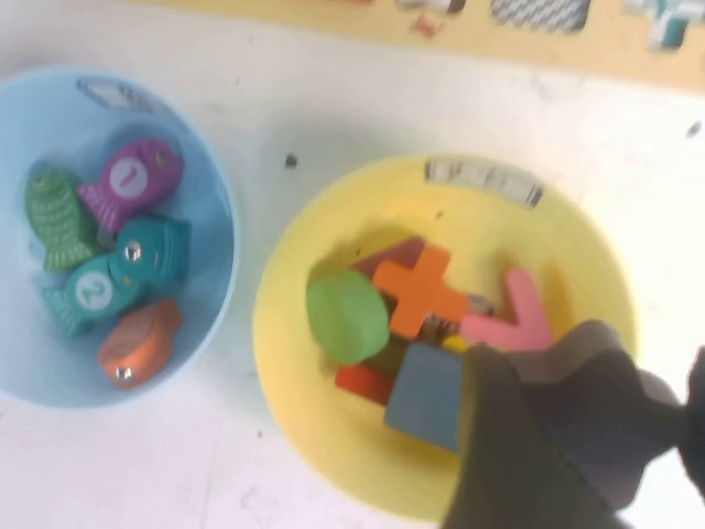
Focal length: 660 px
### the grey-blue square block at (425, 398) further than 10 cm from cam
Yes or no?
yes

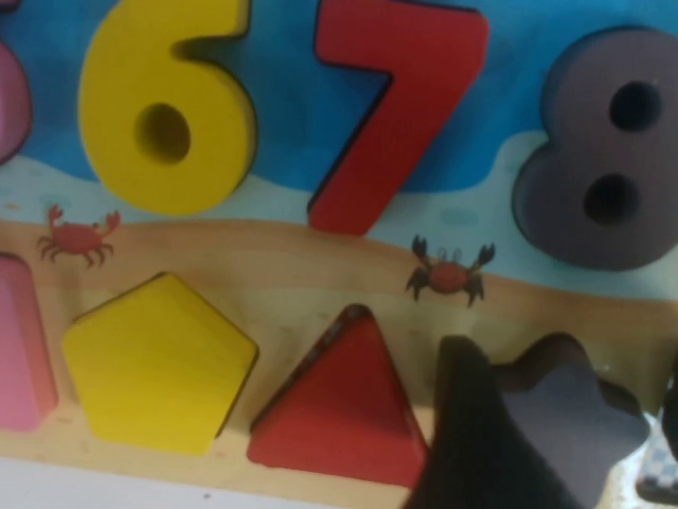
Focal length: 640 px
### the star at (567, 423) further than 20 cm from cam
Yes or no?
no

